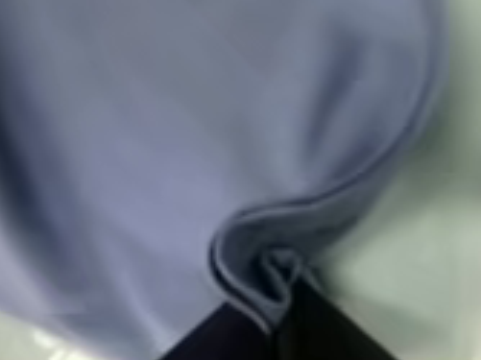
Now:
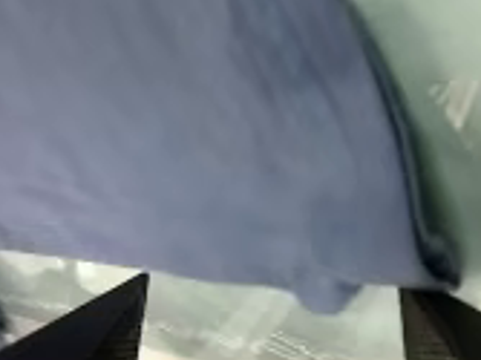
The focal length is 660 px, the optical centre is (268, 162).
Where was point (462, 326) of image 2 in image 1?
on the gripper
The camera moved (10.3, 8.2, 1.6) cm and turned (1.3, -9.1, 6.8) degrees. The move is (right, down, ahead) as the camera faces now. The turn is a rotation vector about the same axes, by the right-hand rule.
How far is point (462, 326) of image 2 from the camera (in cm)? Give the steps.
Match in image 1: it moves with the camera, so can't triangulate
Depth by eye ≈ 15.4 cm
